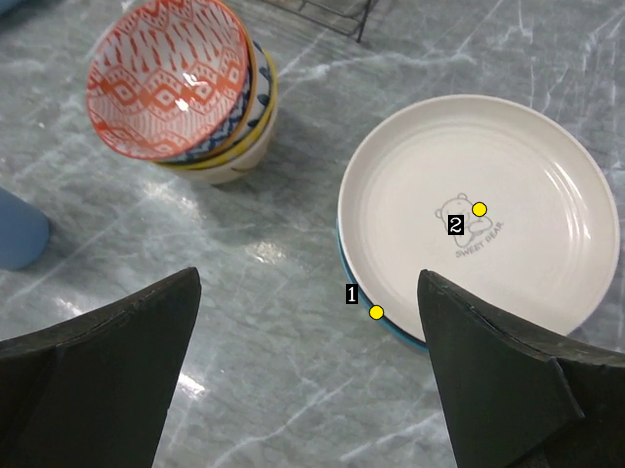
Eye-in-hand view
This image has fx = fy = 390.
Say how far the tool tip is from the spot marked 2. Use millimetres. 203 mm
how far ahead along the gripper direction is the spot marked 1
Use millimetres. 55 mm
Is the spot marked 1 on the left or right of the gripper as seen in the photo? right
